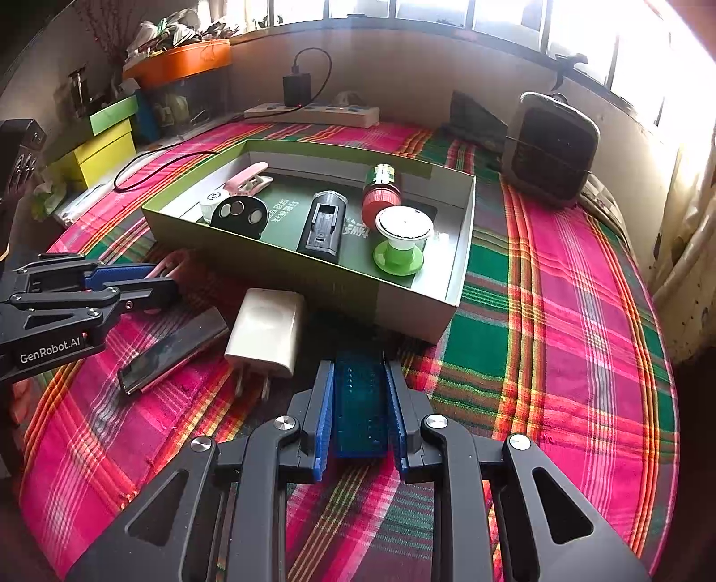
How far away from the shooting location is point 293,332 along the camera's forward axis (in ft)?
0.408

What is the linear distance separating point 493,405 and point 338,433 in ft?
0.260

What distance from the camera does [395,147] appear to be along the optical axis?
0.328m

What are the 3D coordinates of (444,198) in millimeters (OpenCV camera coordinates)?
(78, -90, 224)

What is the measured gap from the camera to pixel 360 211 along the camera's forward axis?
0.213 metres

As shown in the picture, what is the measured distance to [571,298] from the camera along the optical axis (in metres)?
0.170

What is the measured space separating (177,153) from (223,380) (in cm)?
42.4

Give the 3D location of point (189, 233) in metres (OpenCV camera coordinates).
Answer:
(-0.112, -0.045, 0.157)

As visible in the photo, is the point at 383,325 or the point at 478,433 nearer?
the point at 478,433

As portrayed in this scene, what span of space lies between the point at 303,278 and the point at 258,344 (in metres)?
0.043

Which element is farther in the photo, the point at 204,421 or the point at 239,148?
the point at 239,148

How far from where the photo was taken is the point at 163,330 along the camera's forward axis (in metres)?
0.140

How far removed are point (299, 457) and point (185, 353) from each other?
94 millimetres

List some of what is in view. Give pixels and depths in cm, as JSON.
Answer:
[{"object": "green box", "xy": [412, 309], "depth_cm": 12.8}, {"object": "dark flat bar", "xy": [172, 347], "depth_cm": 12.3}, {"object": "pink clip", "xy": [172, 262], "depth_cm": 15.4}, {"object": "teal-blue rectangular block", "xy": [360, 403], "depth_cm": 10.7}, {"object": "white charger plug", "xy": [266, 331], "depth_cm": 12.1}]

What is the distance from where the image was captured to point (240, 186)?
206 millimetres

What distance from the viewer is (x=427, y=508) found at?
9.0cm

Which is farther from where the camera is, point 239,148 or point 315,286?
point 239,148

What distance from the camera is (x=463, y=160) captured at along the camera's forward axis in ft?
1.057
